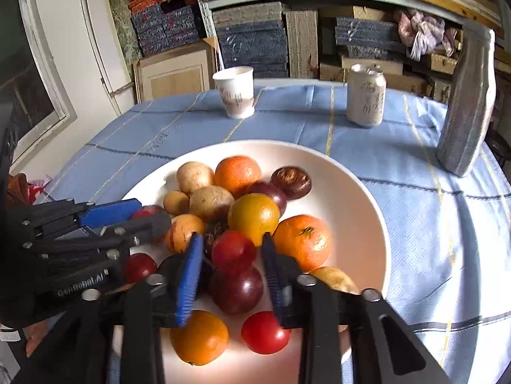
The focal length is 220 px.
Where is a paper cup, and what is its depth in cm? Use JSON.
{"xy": [233, 83], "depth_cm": 34.3}
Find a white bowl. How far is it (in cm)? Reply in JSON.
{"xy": [360, 214], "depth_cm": 16.5}
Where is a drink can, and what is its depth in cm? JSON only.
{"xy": [366, 81], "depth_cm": 25.3}
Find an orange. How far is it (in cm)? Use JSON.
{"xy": [303, 238], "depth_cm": 14.2}
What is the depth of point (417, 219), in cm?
16.6
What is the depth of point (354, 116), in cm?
30.3
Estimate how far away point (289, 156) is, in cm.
23.6
